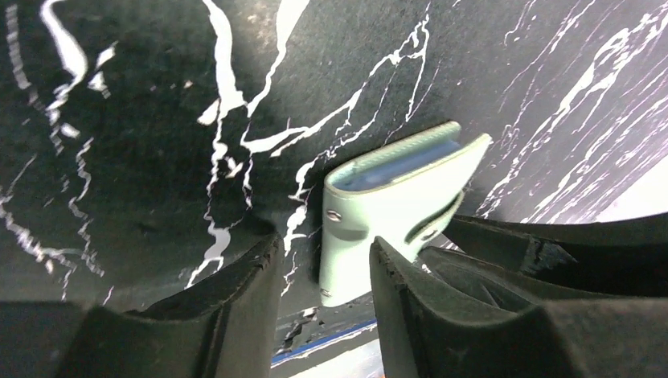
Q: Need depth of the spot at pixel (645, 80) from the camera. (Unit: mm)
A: Its depth is about 258 mm.
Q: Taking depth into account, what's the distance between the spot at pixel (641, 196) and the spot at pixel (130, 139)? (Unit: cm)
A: That's roughly 79.6 cm.
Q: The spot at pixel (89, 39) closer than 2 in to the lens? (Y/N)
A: N
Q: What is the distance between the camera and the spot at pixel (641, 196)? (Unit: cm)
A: The depth is 61.3 cm.
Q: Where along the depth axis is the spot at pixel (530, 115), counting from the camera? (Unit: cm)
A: The spot at pixel (530, 115) sits about 19.9 cm away.
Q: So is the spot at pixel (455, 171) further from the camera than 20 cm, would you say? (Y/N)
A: N
